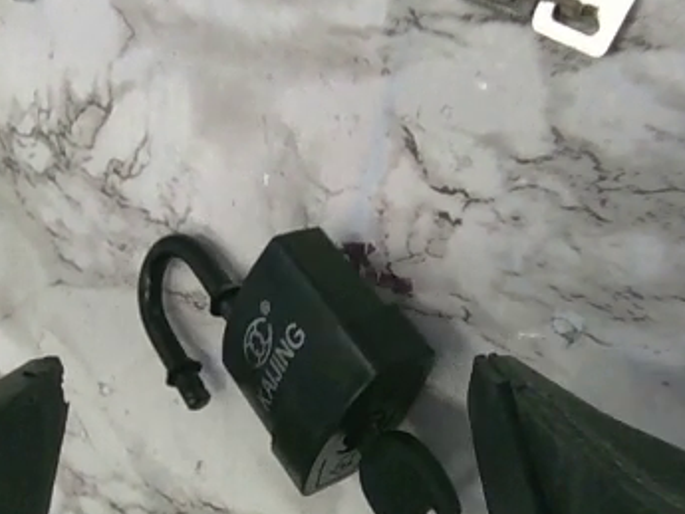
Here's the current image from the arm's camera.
[request] Which one is more in the foreground, the spot at pixel (x=20, y=82) or the spot at pixel (x=680, y=401)? Return JSON.
[reply] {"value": "spot at pixel (x=680, y=401)"}
[request] What is the Euclidean distance between the spot at pixel (x=237, y=118) and the spot at pixel (x=479, y=124)? Answer in centimeters. Return JSON.
[reply] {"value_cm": 8.3}
[request] In this picture, how far from the camera is the spot at pixel (x=143, y=487)? Answer in centimeters. Return JSON.
[reply] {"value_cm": 29.4}
[request] How far back is the spot at pixel (x=237, y=118) relative to the spot at pixel (x=318, y=320), as seen by the camera? Answer in centimeters. Return JSON.
[reply] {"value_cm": 5.1}
[request] Is it the spot at pixel (x=479, y=124) or the spot at pixel (x=284, y=80) that's closer to the camera? Return JSON.
[reply] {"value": "spot at pixel (x=479, y=124)"}
[request] how far is it the spot at pixel (x=20, y=82) to the spot at pixel (x=318, y=320)
Answer in centimeters. Return JSON.
[reply] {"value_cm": 20.4}
